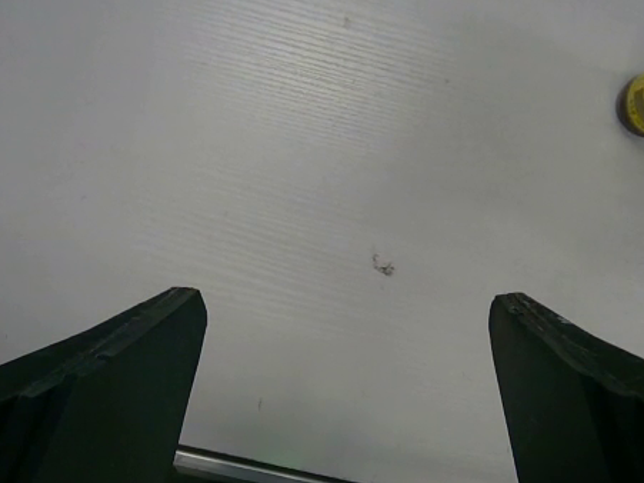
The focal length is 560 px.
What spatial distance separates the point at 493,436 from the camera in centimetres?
35.6

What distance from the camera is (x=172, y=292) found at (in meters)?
0.14

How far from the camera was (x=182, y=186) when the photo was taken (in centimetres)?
35.5

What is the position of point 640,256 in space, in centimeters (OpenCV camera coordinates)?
(21.4, 1.0, 35.8)

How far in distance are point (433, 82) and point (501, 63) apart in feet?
0.16

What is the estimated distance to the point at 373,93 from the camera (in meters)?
0.36

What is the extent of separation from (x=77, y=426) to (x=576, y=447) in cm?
8.0

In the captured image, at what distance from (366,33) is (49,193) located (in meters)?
0.22

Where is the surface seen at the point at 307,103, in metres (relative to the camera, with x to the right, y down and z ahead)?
(-0.009, -0.088, 0.357)

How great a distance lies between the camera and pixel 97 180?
35.5 centimetres

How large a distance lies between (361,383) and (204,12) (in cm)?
25.6

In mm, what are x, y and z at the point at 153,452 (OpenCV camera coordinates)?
(-35, 43, 118)

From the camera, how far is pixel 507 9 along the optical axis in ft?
1.18

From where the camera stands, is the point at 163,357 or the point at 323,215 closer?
the point at 163,357

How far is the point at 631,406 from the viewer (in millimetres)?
74

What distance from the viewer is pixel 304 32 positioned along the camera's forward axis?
357 mm

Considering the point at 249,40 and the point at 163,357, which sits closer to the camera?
the point at 163,357

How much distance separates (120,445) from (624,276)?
35.0cm

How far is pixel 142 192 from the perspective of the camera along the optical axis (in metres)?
0.35

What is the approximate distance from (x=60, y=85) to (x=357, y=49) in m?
0.19
